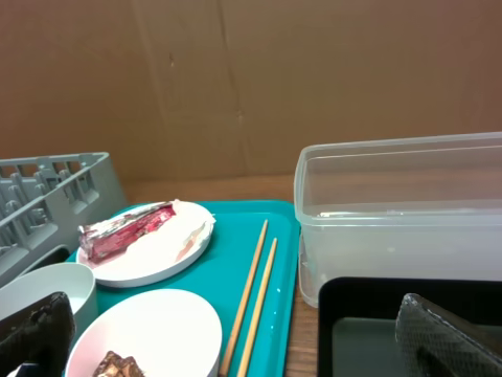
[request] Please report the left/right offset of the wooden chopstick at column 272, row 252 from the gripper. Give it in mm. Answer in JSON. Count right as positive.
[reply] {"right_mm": 45}
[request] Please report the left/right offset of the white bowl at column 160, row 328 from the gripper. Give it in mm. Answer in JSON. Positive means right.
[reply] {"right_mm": -70}
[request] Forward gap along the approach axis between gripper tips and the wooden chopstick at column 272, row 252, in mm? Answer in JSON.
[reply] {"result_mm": 270}
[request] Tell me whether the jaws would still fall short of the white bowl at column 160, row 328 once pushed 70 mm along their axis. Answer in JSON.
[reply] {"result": true}
